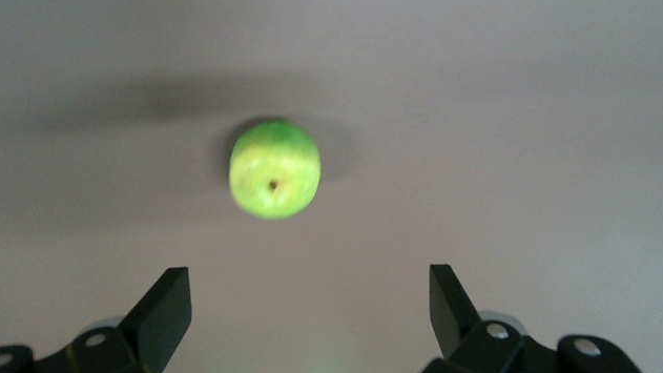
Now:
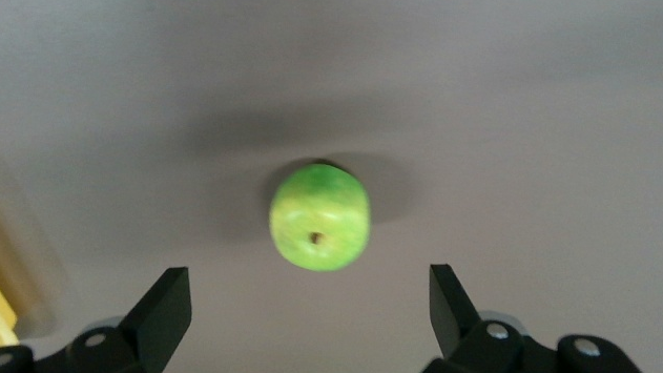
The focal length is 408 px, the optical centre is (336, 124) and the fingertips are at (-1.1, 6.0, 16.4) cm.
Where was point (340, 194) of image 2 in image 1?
[299, 145]
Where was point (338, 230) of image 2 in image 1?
[297, 177]
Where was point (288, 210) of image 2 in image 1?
[250, 159]
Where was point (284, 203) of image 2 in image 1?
[246, 153]
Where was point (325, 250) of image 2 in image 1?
[282, 196]
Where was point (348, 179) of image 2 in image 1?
[304, 134]
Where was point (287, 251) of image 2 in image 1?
[244, 198]
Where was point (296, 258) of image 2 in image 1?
[252, 206]
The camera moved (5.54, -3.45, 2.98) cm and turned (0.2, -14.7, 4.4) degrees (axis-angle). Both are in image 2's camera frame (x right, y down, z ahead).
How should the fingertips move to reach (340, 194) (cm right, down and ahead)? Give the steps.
Same point in image 1: (299, 145)
Lens distortion: small
Without the rotation = (299, 145) rotated by (-0.2, 14.7, -4.4) degrees = (406, 145)
Shift in x = 406 - 340 = 66 px
Pixels from centre = 406 - 336 = 70 px
Depth = (focal length * move right - pixels from centre * move ahead) / shift = (408 * 5.54 - 70 * 2.98) / 66 = (2260.32 - 208.6) / 66 = 2051.72 / 66 = 31.1 cm
Right of the camera = (x - centre x) * depth / focal length = (340 - 336) * 31.1 / 408 = 0.3 cm
Down from the camera = (y - centre y) * depth / focal length = (194 - 124) * 31.1 / 408 = 5.3 cm
From the fingertips = (right, down, depth) - fingertips = (0.3, 5.3, 31.1) - (-1.1, 6.0, 16.4) = (1.4, -0.7, 14.7) cm
Between the fingers? no
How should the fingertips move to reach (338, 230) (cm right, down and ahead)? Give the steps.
Same point in image 1: (297, 177)
Lens distortion: small
Without the rotation = (297, 177) rotated by (-0.2, 14.7, -4.4) degrees = (407, 178)
Shift in x = 407 - 338 = 69 px
Pixels from centre = 407 - 336 = 71 px
Depth = (focal length * move right - pixels from centre * move ahead) / shift = (408 * 5.54 - 71 * 2.98) / 69 = (2260.32 - 211.58) / 69 = 2048.74 / 69 = 29.7 cm
Right of the camera = (x - centre x) * depth / focal length = (338 - 336) * 29.7 / 408 = 0.1 cm
Down from the camera = (y - centre y) * depth / focal length = (230 - 124) * 29.7 / 408 = 7.7 cm
From the fingertips = (right, down, depth) - fingertips = (0.1, 7.7, 29.7) - (-1.1, 6.0, 16.4) = (1.2, 1.7, 13.3) cm
Between the fingers? no
